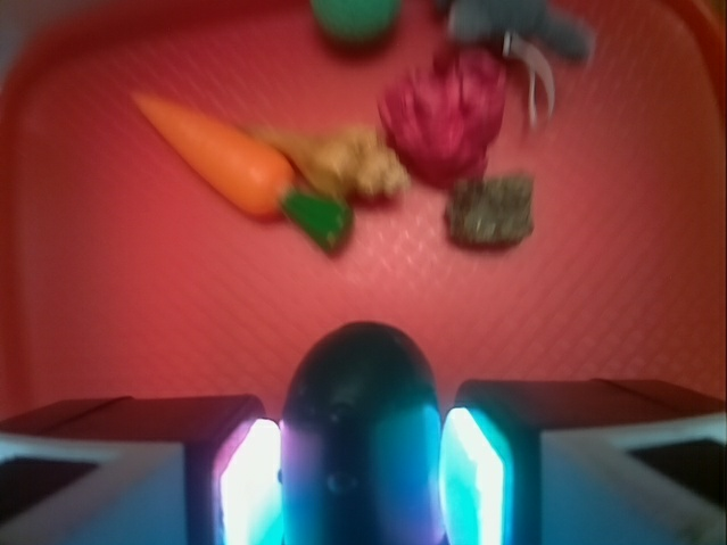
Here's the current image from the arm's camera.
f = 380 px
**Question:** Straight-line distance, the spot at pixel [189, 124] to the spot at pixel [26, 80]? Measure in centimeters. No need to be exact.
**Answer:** 12 centimeters

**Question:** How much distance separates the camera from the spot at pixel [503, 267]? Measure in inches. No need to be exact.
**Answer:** The camera is 7 inches from the spot at pixel [503, 267].

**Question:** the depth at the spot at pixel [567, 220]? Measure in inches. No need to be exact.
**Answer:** Roughly 7 inches.

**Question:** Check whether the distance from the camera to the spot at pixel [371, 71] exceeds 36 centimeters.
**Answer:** no

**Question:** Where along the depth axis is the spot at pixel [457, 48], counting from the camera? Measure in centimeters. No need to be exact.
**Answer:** 14 centimeters, roughly.

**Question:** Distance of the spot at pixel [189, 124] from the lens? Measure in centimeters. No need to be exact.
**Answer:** Around 17 centimeters.

